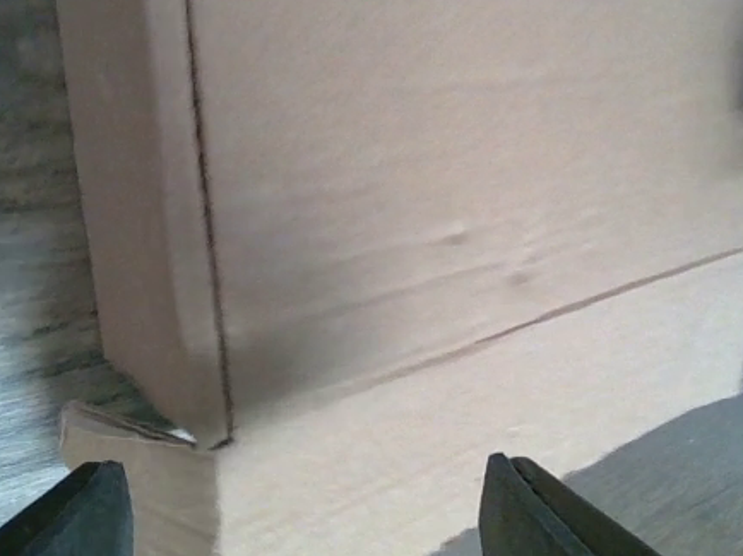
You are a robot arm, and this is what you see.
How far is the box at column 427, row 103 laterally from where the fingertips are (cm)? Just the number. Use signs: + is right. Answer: 2.1
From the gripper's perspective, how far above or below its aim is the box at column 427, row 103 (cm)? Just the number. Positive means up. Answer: 4.7
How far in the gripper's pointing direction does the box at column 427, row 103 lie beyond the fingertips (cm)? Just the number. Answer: 4.3
